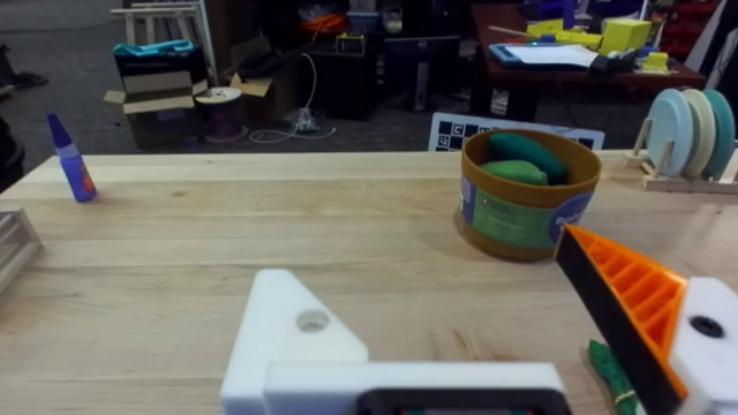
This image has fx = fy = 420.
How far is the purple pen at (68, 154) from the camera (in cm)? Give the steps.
Actual size ≈ 11.7 cm
Endpoints: (51, 113), (88, 200)
Size in pixels = √((88 − 51)² + (200 − 113)²) = 95 px
Depth = focal length × actual size / size in pixels = 420 × 11.7 / 95 = 51.7 cm
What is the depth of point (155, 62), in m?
3.212
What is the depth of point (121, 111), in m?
3.031
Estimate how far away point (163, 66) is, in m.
3.215
